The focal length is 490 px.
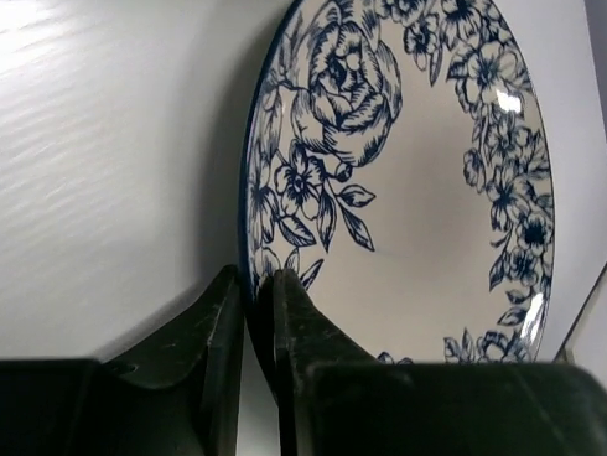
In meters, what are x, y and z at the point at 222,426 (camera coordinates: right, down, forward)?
(-0.016, 0.039, 0.095)

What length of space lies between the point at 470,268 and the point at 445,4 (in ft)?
0.396

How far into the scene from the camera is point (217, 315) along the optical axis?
0.333 feet

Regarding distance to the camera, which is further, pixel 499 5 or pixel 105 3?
pixel 499 5

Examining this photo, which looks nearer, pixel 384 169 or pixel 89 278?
pixel 89 278

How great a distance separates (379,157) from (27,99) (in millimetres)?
126

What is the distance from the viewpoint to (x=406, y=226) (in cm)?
20.5

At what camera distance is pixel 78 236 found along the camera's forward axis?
0.118 meters

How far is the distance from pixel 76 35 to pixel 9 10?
0.015 meters

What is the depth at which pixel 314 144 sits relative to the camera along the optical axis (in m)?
0.166

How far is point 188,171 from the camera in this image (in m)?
0.140

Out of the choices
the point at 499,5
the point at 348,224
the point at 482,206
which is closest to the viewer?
the point at 348,224

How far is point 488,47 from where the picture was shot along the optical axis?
235 millimetres

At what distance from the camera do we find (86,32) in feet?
0.392

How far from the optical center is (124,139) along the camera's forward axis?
12.7cm

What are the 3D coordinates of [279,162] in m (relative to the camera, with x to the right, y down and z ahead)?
(-0.008, -0.020, 0.152)

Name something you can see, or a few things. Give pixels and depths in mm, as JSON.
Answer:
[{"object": "blue plate", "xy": [423, 203], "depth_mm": 213}]
